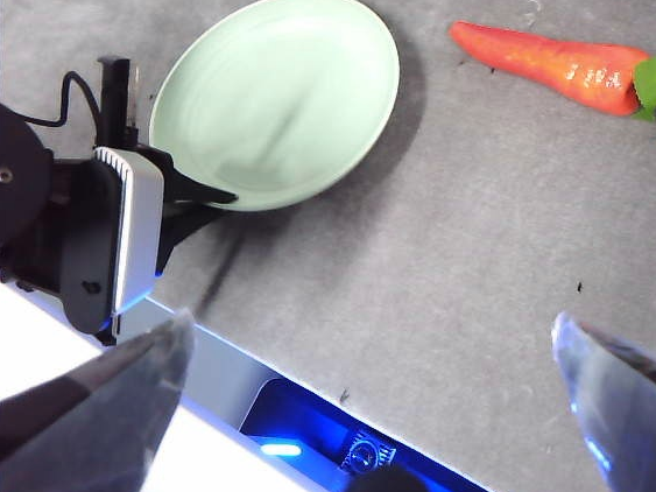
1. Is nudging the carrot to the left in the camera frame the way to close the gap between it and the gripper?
yes
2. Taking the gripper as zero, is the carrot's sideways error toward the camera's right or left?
right
